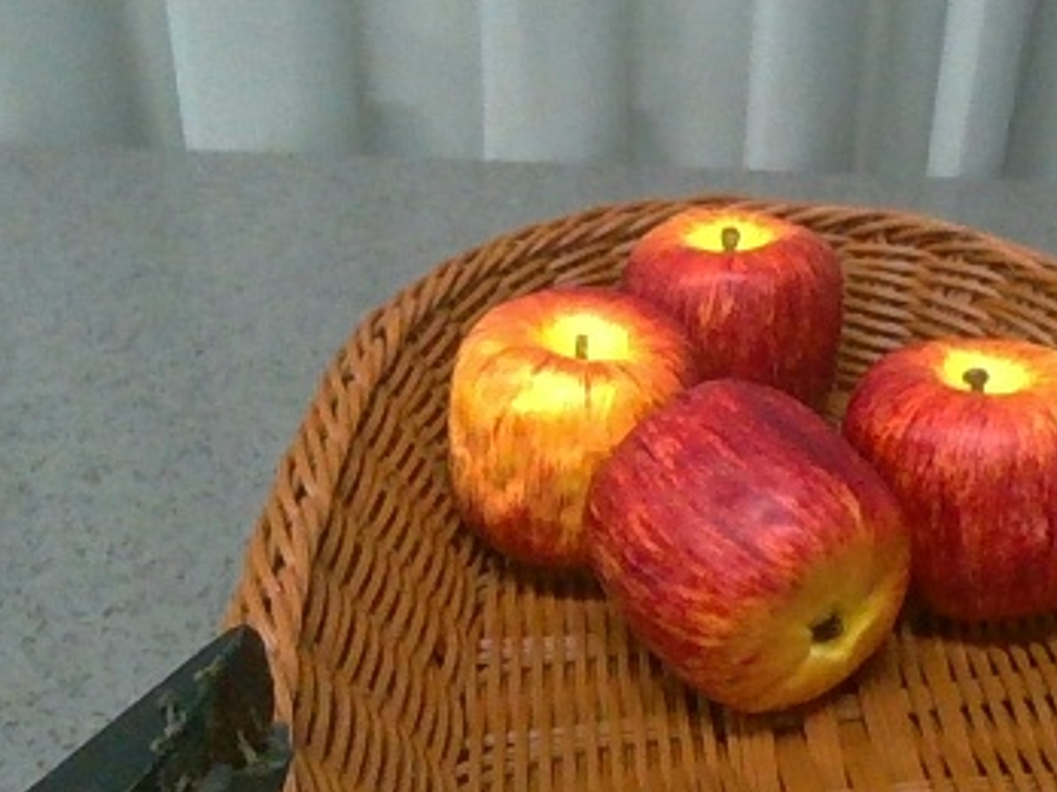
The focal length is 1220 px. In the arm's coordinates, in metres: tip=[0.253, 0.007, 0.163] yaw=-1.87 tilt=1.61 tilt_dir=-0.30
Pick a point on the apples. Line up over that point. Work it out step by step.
Apples: at (744, 540)
Spot straight below the gripper: below the picture
Offset right in the picture ≈ 0.013 m
Offset up in the picture ≈ 0.131 m
Picture right, in the arm's axes = (cos(yaw), sin(yaw)) = (cos(-1.87), sin(-1.87)) = (-0.295, -0.956)
Picture up, in the arm's axes = (-sin(yaw), cos(yaw)) = (0.956, -0.295)
Move = offset right × picture right + offset up × picture up = 0.013 × (-0.295, -0.956) + 0.131 × (0.956, -0.295) = (0.121, -0.051) m
Target = tip + move = (0.253, 0.007) + (0.121, -0.051) = (0.374, -0.044) m
Length of the move = √(0.121² + (-0.051)²) = 0.131 m
Lined up already (within 0.02 m)? 0.131 ≥ 0.02, so no
